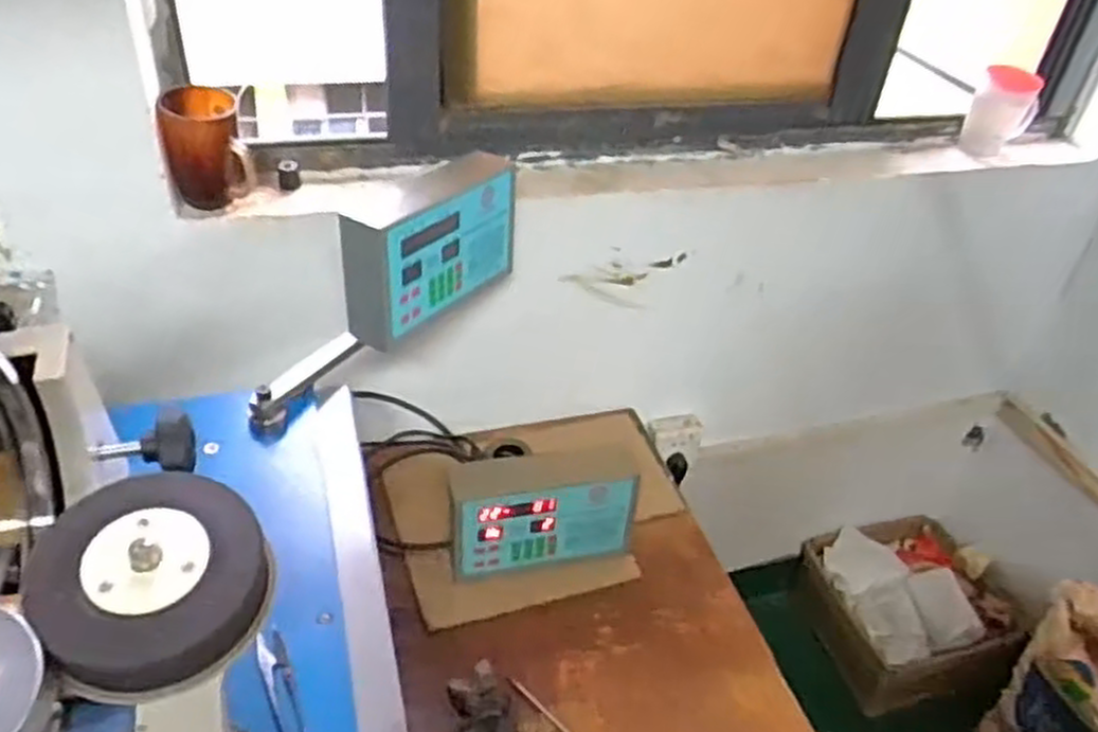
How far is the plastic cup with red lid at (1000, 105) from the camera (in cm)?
124.7
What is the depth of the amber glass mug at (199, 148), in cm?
94.5
